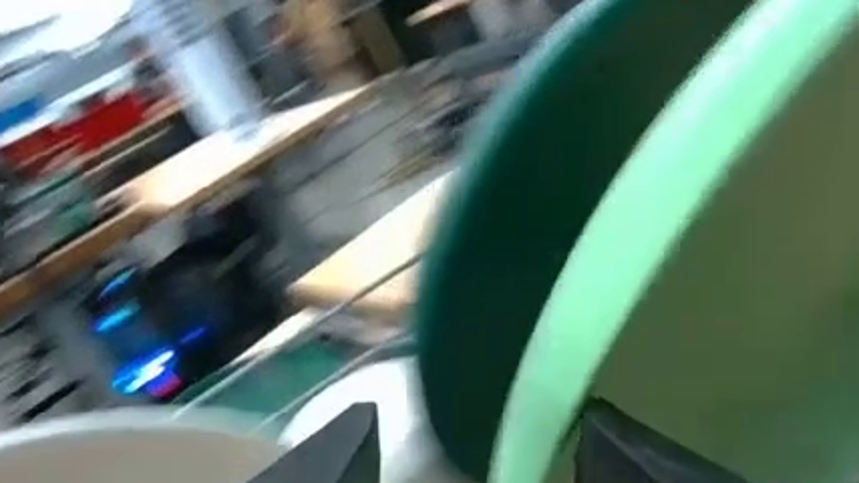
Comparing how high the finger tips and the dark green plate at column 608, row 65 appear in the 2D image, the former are lower.
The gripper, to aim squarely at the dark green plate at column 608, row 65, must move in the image up.
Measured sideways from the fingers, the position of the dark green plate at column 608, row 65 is 4.5 centimeters right.
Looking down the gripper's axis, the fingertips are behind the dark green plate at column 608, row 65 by 10.8 centimeters.
